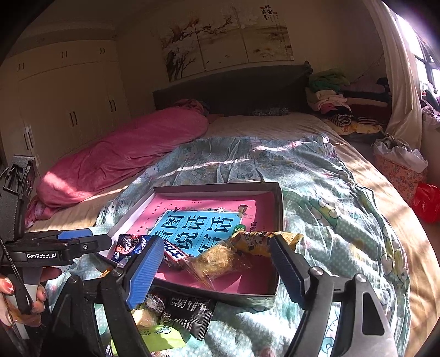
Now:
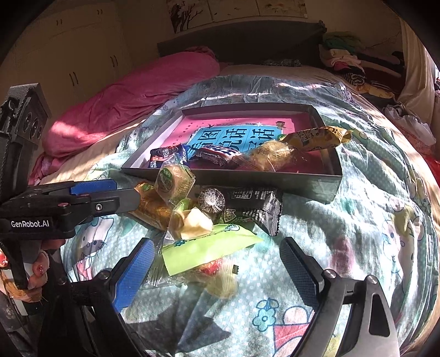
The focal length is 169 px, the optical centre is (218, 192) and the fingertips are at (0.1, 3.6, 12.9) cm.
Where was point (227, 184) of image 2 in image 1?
[171, 288]
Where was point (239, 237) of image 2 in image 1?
[167, 340]
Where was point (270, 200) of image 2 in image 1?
[200, 311]
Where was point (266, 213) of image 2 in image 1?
[193, 323]
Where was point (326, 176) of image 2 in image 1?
[255, 296]
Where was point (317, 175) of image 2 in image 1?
[245, 295]
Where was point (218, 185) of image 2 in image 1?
[164, 287]
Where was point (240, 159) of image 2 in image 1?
[186, 263]
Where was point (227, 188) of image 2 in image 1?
[170, 291]
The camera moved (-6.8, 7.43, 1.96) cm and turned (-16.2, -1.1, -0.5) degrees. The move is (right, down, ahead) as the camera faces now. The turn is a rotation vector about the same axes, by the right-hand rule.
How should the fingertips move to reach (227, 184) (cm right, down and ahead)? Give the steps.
Same point in image 1: (171, 288)
Lens distortion: too large to triangulate
Estimated depth: about 19.1 cm
Right of the camera = (x - centre x) * depth / focal length = (227 - 218) * 19.1 / 169 = 1.0 cm
Down from the camera = (y - centre y) * depth / focal length = (184 - 192) * 19.1 / 169 = -0.9 cm
From the fingertips = (right, down, depth) - fingertips = (1.0, -0.9, 19.1) - (0.1, 3.6, 12.9) = (0.9, -4.5, 6.2) cm
Would the fingertips close on that exact spot? no
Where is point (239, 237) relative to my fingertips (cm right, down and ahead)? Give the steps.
Same point in image 1: (167, 340)
Lens distortion: too large to triangulate
Estimated depth: about 13.1 cm
Right of the camera = (x - centre x) * depth / focal length = (239 - 218) * 13.1 / 169 = 1.6 cm
Down from the camera = (y - centre y) * depth / focal length = (237 - 192) * 13.1 / 169 = 3.5 cm
From the fingertips = (right, down, depth) - fingertips = (1.6, 3.5, 13.1) - (0.1, 3.6, 12.9) = (1.5, -0.1, 0.2) cm
Would the fingertips close on that exact spot? yes
